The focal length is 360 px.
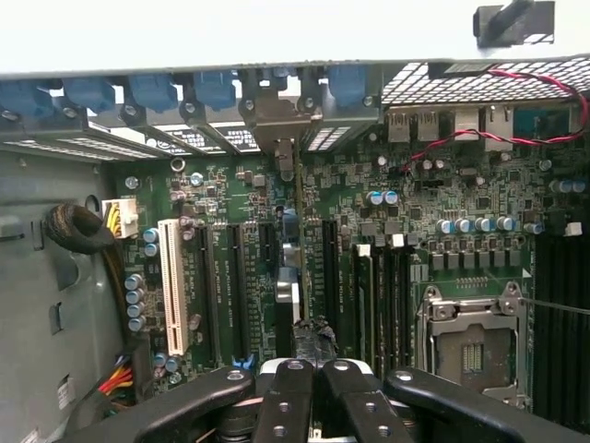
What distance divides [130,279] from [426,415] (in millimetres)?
197

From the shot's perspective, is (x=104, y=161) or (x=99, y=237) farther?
(x=104, y=161)

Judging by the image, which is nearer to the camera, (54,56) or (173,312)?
(54,56)

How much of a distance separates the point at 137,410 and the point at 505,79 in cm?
17.8

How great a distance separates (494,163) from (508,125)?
0.036 metres

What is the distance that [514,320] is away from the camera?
243 millimetres

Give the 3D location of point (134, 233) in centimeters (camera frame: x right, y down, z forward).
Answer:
(-10.1, 0.5, 22.8)

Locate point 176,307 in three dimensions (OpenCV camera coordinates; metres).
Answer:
(-0.074, 0.052, 0.229)

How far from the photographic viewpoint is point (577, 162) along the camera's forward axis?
239 mm

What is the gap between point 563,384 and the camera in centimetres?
24.9

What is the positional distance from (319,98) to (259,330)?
16.8cm

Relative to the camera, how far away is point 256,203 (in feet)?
0.773

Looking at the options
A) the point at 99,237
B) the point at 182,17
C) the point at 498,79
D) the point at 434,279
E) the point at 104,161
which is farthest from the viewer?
the point at 434,279

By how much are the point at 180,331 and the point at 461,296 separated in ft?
0.612

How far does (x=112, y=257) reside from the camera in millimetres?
228

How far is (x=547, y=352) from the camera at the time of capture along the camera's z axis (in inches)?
9.77

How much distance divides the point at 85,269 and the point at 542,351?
0.297 m

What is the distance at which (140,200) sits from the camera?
0.233m

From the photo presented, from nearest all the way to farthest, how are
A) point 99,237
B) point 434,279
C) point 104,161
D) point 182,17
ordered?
point 182,17, point 99,237, point 104,161, point 434,279

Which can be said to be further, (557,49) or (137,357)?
(137,357)

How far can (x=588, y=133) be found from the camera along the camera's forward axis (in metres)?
0.237

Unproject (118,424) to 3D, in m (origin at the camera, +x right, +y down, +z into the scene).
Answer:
(-0.038, 0.043, 0.078)

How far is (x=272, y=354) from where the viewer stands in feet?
0.803
